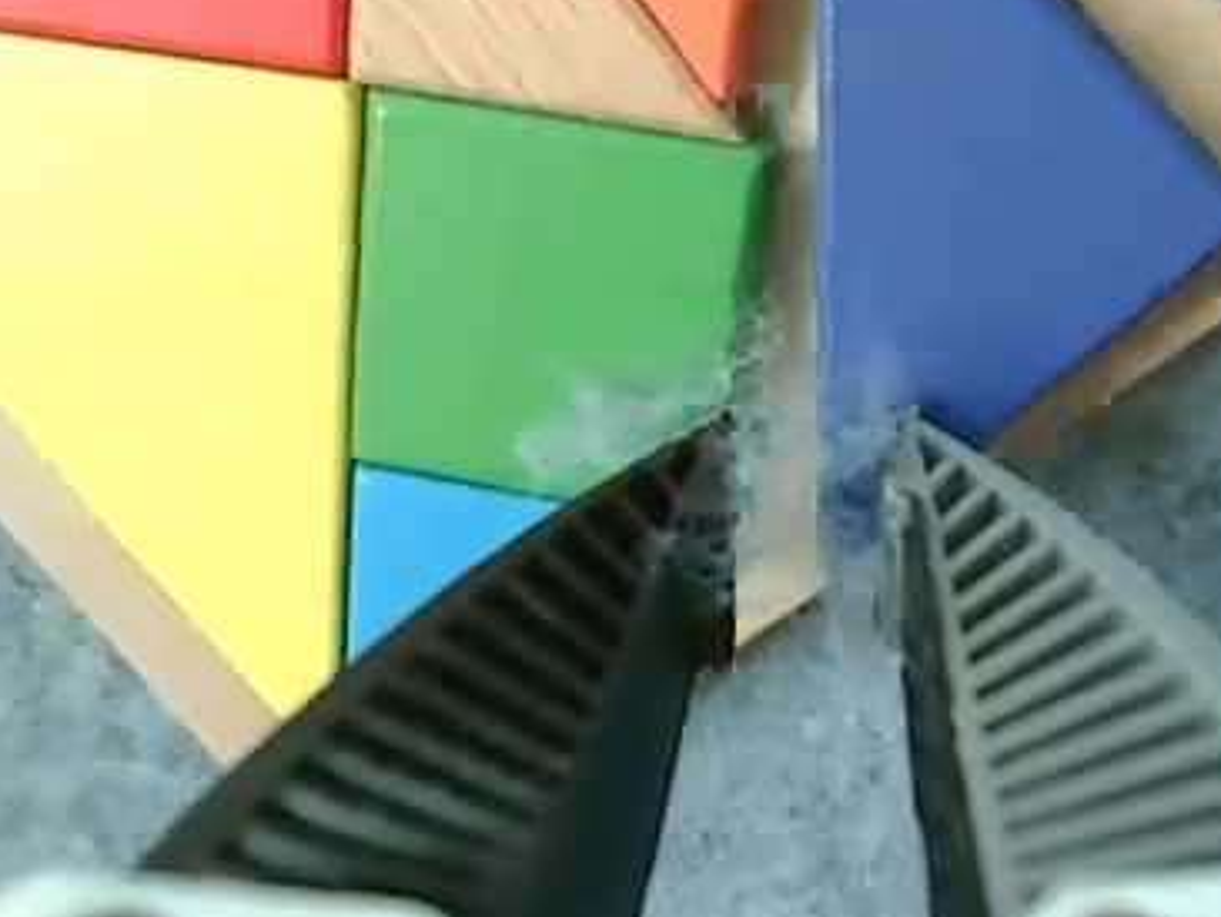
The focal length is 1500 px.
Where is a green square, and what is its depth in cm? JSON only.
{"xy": [556, 269], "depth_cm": 13.0}
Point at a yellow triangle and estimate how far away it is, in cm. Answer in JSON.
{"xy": [115, 235], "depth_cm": 13.4}
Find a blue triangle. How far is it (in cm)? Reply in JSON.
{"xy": [1015, 195], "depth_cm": 12.4}
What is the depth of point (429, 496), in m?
0.137
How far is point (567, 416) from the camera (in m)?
0.134
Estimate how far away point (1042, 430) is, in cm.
13.8
